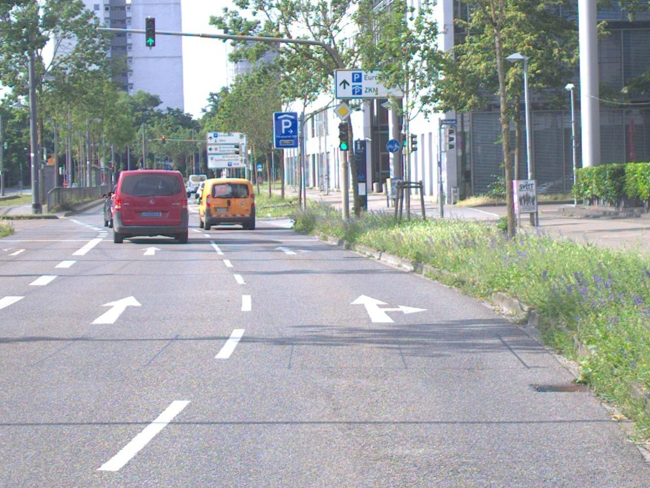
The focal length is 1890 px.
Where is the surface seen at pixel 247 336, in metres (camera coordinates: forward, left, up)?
(17.38, 0.71, -0.84)

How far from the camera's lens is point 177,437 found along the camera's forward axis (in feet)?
35.1

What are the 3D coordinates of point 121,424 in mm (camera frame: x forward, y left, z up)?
(11280, 1208, -1064)

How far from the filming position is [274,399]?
12519mm

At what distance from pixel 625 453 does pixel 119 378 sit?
4856 mm

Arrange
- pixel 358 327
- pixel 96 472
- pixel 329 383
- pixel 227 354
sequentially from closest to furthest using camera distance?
1. pixel 96 472
2. pixel 329 383
3. pixel 227 354
4. pixel 358 327

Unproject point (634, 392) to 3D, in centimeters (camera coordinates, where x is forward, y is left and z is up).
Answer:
(1282, -209, -100)

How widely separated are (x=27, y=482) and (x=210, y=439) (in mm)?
1764

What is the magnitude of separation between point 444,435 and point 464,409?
4.35ft

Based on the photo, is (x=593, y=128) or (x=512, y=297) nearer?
(x=512, y=297)

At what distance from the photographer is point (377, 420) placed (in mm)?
11628

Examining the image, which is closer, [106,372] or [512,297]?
[106,372]

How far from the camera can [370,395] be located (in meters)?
12.8

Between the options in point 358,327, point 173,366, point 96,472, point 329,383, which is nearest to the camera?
point 96,472

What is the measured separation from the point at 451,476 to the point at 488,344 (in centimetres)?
719

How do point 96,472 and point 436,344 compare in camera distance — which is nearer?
point 96,472

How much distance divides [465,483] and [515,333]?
8708 mm

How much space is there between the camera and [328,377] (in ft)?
45.8

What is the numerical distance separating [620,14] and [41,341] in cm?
6041

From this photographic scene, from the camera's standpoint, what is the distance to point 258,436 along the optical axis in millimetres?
10721

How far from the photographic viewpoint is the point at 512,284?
919 inches

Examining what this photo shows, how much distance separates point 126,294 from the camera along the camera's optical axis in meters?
23.4

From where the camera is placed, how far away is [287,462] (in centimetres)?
979
